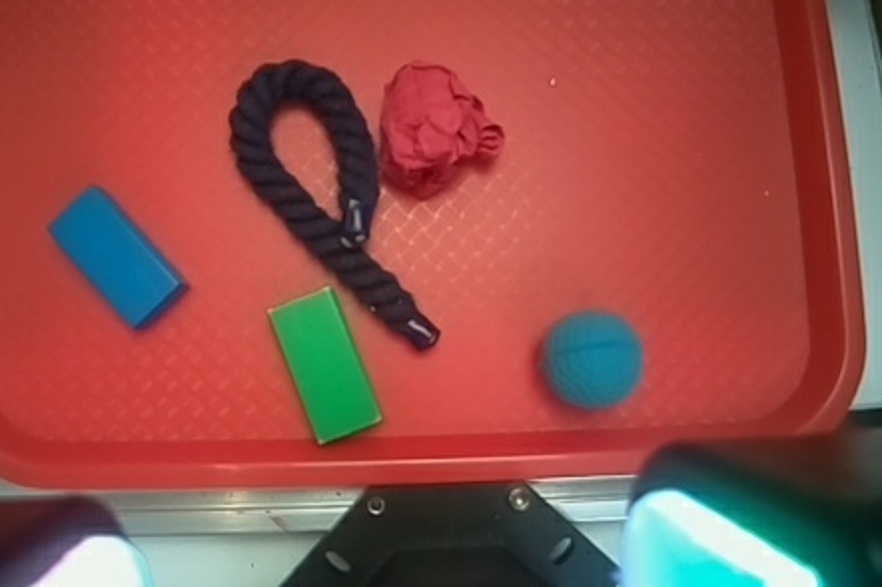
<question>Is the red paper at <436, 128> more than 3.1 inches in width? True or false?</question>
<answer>false</answer>
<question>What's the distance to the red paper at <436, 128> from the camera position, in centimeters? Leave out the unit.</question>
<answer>28.2</answer>
